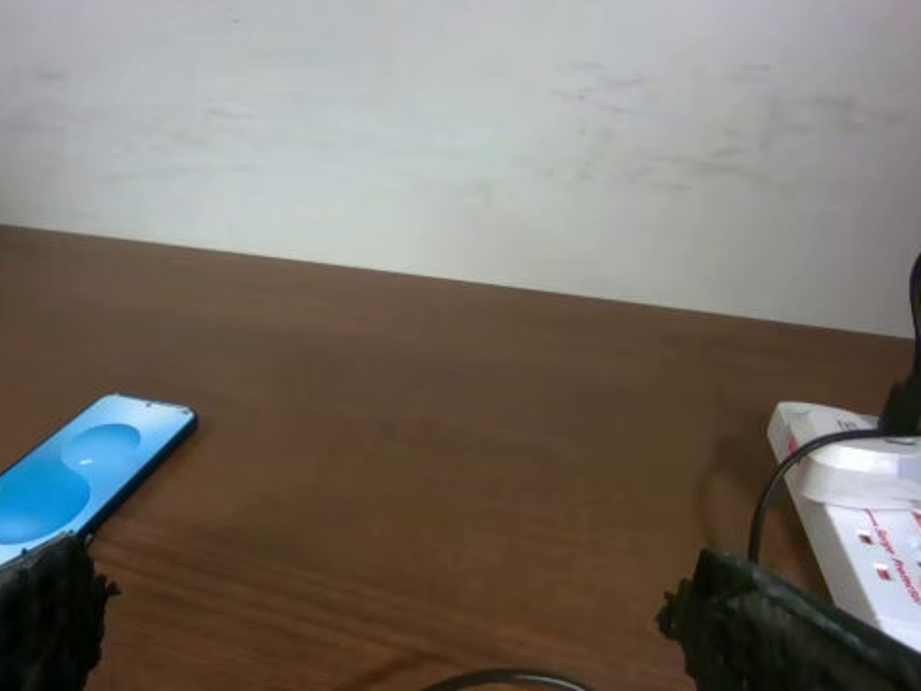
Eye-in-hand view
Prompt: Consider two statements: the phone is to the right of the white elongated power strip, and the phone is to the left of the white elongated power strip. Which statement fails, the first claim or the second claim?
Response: the first claim

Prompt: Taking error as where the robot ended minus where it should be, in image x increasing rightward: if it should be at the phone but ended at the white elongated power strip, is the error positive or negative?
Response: positive

